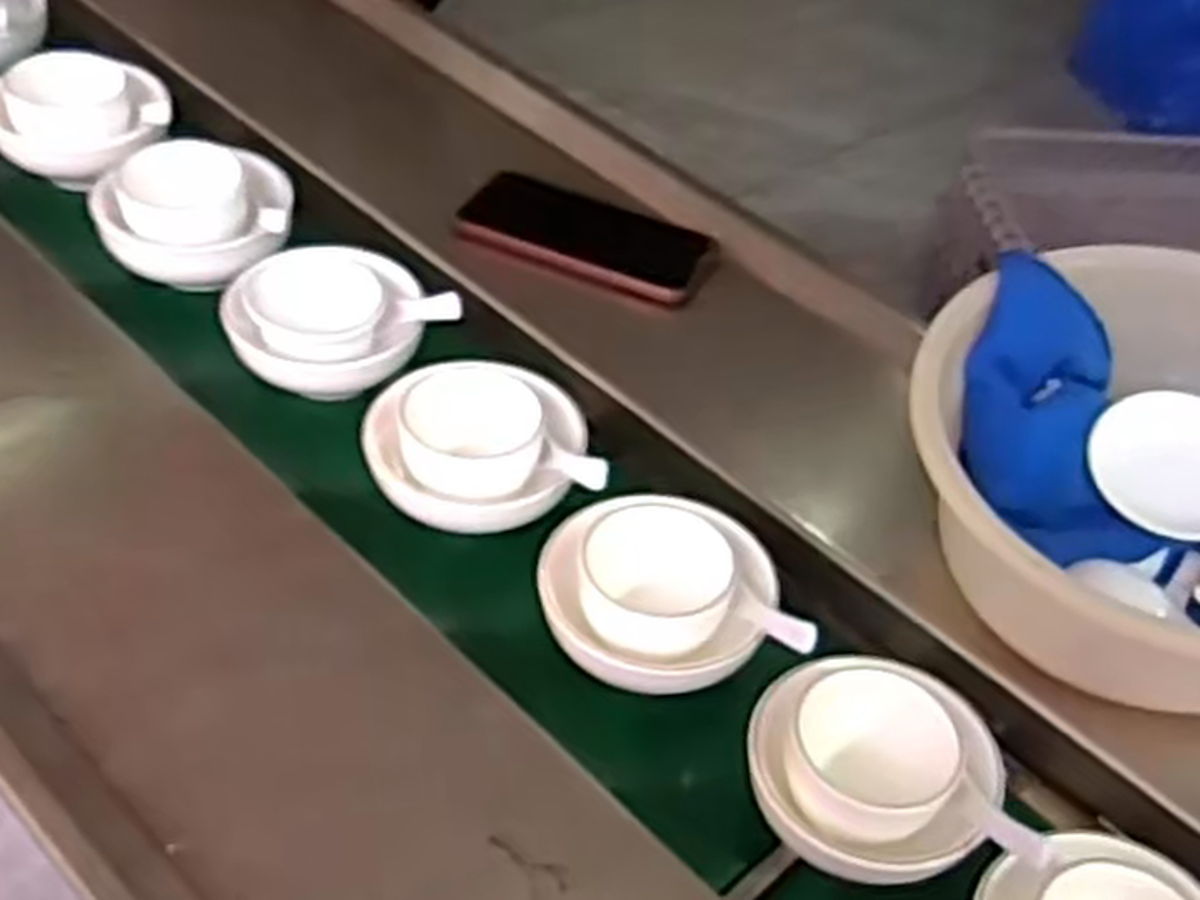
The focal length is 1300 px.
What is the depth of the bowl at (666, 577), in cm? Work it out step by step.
Edge pixels: (576, 576), (737, 576)
Physical span ≈ 8.1 cm
Apparent span = 737 - 576 = 161 px
Distance = focal length * physical span / apparent span = 1300 * 8.1 / 161 = 65.4 cm
